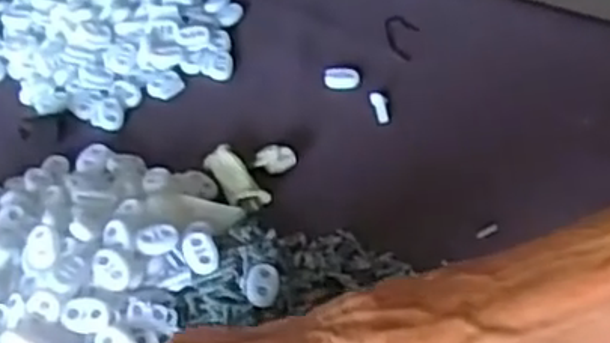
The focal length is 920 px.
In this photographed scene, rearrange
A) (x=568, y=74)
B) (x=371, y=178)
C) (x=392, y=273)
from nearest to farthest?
(x=392, y=273)
(x=371, y=178)
(x=568, y=74)

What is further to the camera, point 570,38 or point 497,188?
point 570,38

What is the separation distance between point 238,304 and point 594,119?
246 mm

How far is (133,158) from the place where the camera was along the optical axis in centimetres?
50.6

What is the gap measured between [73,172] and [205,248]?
0.105 m

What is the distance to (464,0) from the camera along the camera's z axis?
0.625 meters

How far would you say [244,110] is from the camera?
55.2 centimetres

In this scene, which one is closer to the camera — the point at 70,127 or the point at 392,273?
the point at 392,273

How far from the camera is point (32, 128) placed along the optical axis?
20.80 inches

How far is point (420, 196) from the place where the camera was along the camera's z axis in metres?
0.507

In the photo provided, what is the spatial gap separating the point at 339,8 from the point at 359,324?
1.074ft

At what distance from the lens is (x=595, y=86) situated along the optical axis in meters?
0.564

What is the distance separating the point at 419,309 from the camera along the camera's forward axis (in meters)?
0.328

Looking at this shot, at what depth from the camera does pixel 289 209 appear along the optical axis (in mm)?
492

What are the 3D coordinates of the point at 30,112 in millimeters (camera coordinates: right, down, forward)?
(-165, -36, 544)

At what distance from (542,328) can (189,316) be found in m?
0.177

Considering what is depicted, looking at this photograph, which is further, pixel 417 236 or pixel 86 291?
pixel 417 236

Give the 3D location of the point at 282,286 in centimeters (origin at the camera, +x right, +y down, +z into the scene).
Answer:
(-1.1, 5.5, 44.4)

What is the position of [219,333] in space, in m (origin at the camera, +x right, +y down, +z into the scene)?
(-0.032, 0.060, 0.345)

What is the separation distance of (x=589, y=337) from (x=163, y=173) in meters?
0.242

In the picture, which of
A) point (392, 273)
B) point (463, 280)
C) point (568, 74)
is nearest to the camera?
point (463, 280)

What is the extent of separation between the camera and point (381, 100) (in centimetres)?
54.9

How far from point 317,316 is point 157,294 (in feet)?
0.392
